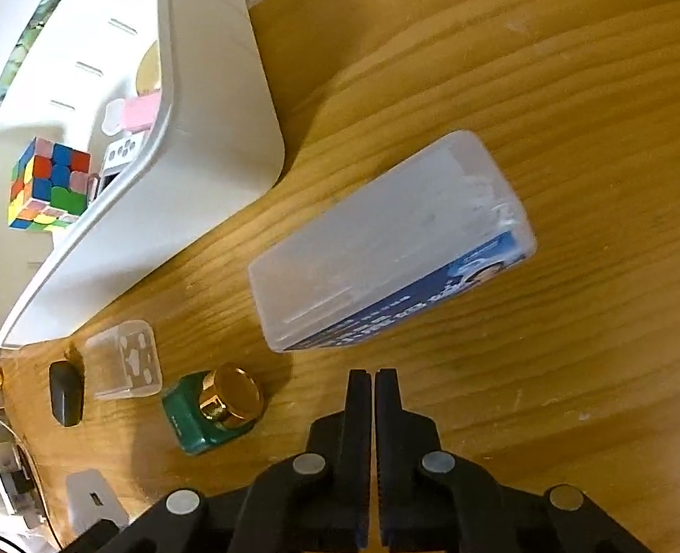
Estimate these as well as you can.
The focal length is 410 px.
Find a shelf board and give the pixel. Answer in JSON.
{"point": null}
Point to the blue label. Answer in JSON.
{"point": [411, 294]}
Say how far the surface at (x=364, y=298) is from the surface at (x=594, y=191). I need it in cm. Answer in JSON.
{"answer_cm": 10.0}
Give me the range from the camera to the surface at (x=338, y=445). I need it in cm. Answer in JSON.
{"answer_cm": 8.7}
